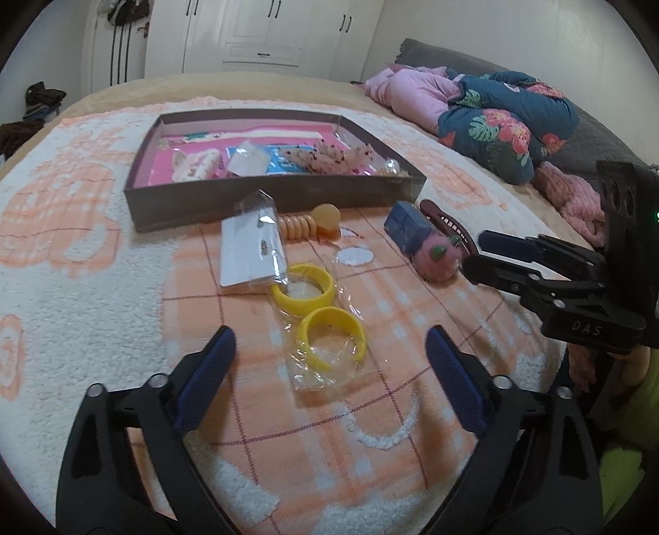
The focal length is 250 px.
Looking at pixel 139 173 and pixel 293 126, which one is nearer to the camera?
pixel 139 173

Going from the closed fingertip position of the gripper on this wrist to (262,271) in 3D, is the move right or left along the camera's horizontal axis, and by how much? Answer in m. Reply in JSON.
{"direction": "left", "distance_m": 0.038}

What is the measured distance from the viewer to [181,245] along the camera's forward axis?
160mm

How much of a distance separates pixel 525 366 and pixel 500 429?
0.505 ft

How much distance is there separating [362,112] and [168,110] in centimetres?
54.6

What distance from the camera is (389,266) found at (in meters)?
0.197

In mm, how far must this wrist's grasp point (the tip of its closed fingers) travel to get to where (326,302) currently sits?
15

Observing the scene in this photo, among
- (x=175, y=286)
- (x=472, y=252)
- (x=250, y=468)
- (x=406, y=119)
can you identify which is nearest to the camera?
(x=250, y=468)

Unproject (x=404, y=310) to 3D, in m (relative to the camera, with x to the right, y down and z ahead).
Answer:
(0.051, 0.033, 0.164)

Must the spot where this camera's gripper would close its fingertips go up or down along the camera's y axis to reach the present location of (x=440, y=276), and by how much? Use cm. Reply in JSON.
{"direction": "up", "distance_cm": 2.3}

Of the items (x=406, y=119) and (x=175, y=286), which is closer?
(x=175, y=286)

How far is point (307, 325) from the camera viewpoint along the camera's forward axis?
121 mm

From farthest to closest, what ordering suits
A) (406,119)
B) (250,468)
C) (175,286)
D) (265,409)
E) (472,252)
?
(406,119), (472,252), (175,286), (265,409), (250,468)

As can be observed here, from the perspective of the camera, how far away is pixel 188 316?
0.121m

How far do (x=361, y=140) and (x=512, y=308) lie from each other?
312 millimetres

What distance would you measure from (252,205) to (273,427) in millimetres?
139

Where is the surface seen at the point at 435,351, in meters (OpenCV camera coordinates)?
(0.048, 0.040, 0.102)

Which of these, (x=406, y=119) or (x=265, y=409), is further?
(x=406, y=119)

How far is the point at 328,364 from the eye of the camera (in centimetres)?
12.1

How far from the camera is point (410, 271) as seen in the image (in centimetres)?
19.9

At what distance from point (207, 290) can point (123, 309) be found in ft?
0.183

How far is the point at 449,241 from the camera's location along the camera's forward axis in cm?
19.0

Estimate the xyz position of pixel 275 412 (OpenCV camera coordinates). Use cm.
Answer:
(-2.5, 6.9, 10.0)

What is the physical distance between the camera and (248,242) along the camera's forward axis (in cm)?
15.2

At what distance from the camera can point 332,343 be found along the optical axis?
13.2 centimetres

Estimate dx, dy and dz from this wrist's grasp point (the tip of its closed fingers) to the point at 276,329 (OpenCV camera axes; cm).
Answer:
(-2.8, 0.1, 0.1)

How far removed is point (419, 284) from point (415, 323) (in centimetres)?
4.0
